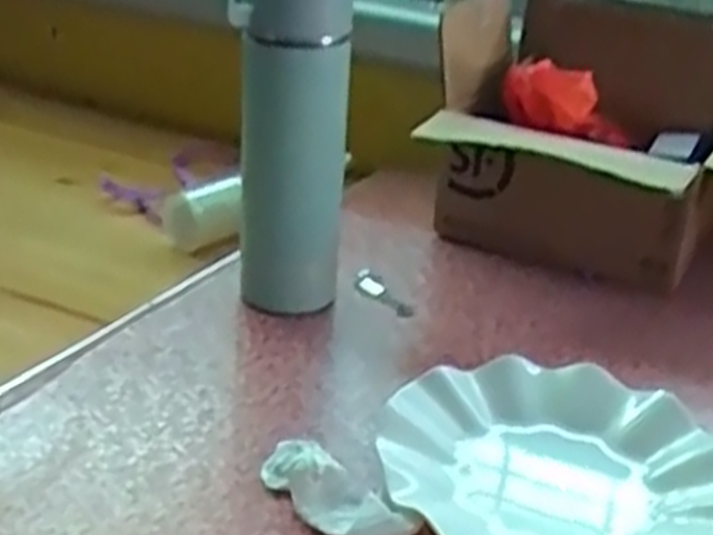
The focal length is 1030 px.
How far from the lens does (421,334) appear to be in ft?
2.20

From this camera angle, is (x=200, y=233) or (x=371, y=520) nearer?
(x=371, y=520)

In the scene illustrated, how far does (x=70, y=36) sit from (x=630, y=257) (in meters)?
0.62

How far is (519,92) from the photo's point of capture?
0.76 metres

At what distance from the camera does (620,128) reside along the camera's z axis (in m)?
0.81

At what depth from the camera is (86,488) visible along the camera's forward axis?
518 mm

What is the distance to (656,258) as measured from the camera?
72.7cm

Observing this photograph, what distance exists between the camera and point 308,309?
2.227 ft

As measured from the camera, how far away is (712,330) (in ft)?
2.31

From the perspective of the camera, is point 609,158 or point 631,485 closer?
point 631,485

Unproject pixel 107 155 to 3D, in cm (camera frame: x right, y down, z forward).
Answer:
(-23.9, -10.7, 100.0)

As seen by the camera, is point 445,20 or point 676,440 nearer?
point 676,440

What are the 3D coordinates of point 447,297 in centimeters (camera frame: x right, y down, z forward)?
(6.4, 2.1, 71.9)

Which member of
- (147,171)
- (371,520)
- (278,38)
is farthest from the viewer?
(147,171)

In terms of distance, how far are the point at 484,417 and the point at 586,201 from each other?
22.9 centimetres

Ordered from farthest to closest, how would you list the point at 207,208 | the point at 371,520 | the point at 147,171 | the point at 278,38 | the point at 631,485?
the point at 147,171
the point at 207,208
the point at 278,38
the point at 631,485
the point at 371,520

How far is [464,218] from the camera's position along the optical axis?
786 mm

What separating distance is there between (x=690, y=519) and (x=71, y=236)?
55.7 centimetres

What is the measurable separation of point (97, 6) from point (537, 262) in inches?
21.48

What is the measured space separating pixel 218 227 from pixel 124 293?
8.6cm

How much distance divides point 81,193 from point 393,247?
27.5 cm

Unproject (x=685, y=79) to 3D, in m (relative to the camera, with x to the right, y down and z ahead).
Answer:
(0.255, -0.146, 0.793)

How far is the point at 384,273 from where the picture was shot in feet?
2.45
